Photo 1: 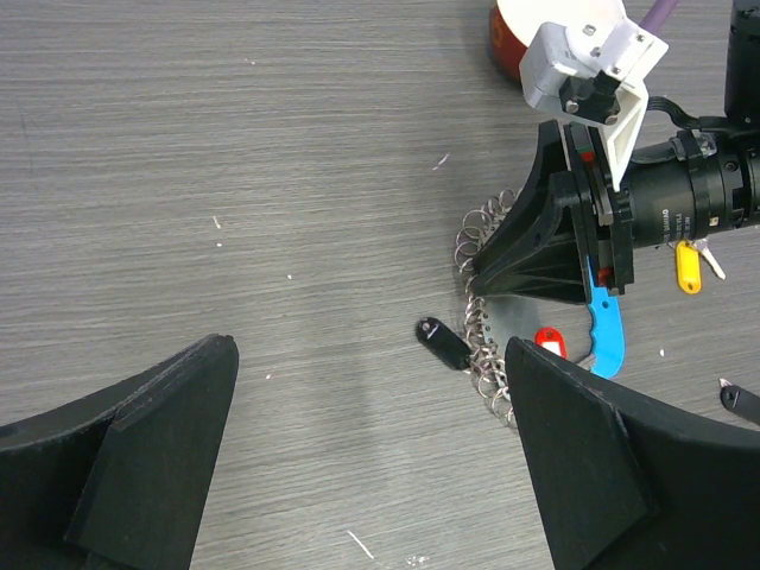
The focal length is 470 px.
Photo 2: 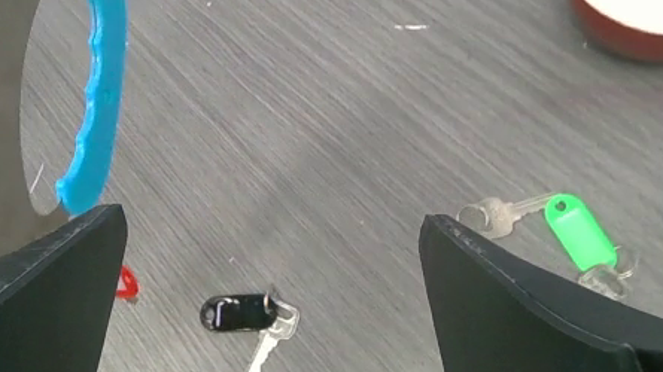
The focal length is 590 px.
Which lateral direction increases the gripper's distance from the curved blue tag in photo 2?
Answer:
right
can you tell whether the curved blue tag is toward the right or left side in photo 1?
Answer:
right
